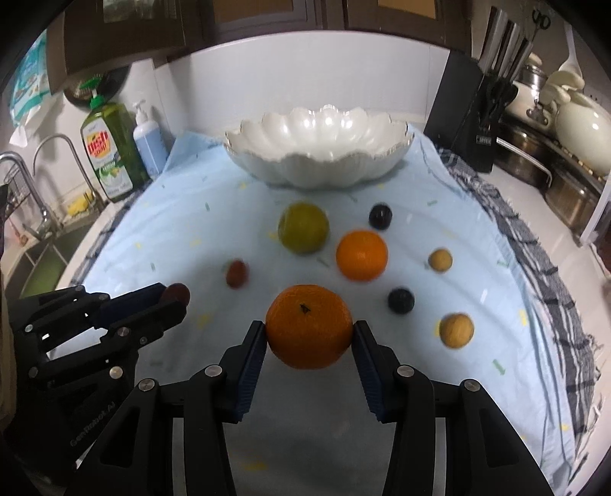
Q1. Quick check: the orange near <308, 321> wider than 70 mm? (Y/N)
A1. N.

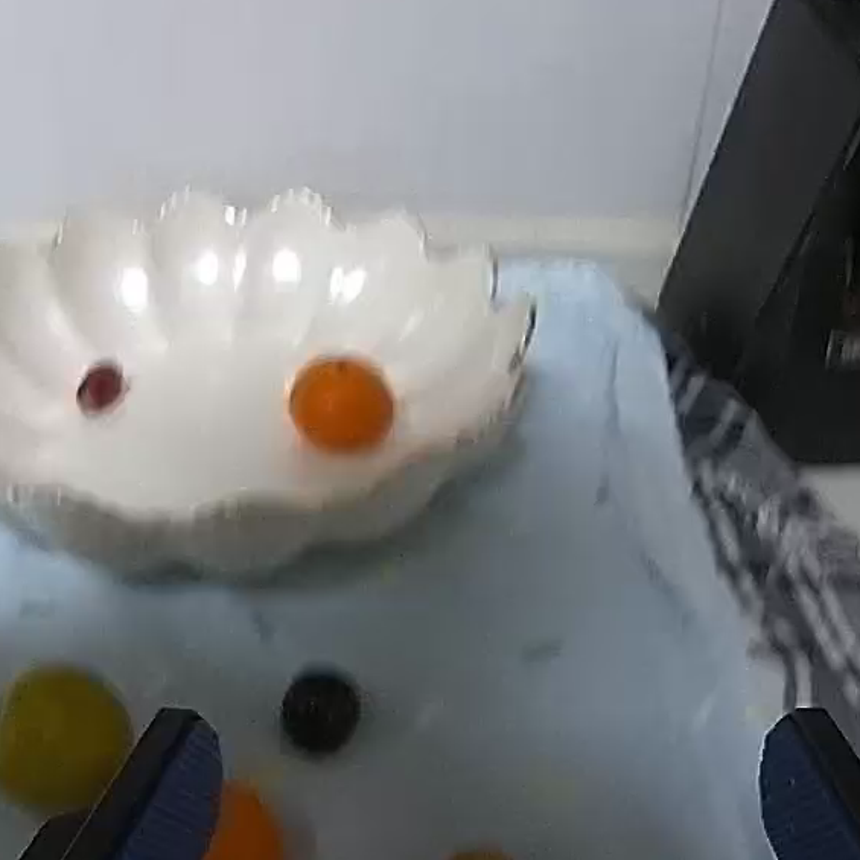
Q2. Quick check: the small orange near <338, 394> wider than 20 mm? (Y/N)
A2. Y.

